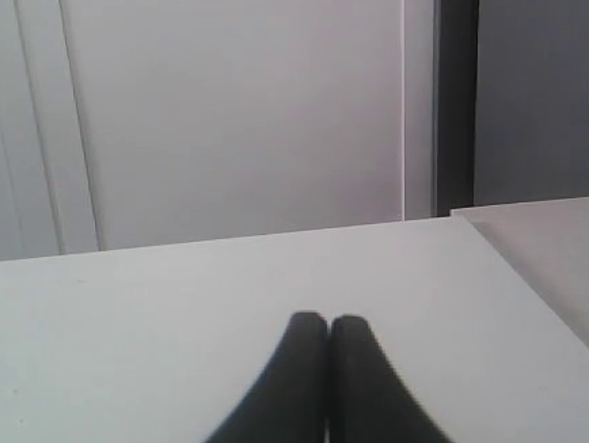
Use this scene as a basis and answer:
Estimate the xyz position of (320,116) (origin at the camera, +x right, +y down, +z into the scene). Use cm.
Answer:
(4.3, -17.1, 107.9)

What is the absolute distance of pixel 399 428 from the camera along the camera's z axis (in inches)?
3.02

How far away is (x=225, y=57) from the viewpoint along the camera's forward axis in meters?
1.017

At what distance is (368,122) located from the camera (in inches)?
43.19

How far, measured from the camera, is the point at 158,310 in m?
0.641

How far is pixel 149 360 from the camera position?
0.561m

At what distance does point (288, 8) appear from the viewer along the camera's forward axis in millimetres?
1003

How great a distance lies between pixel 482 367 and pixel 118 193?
2.345 ft

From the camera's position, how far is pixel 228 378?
1.729ft

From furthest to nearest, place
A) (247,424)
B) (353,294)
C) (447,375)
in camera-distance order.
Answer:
(353,294)
(447,375)
(247,424)

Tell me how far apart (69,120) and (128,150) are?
0.308 ft

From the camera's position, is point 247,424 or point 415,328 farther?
point 415,328

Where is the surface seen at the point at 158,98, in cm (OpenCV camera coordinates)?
(-20.8, -18.8, 102.6)

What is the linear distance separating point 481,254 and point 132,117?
0.584 m

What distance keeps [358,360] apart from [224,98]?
3.206 ft

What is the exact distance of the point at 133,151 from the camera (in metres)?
1.053

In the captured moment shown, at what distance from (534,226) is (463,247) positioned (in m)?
0.146

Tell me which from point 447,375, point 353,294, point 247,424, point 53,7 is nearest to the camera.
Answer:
point 247,424

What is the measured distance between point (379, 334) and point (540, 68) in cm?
63.6

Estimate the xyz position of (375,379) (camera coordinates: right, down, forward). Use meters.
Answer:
(0.011, 0.021, 0.091)

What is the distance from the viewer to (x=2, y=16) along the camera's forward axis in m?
0.954

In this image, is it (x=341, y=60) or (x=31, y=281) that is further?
(x=341, y=60)
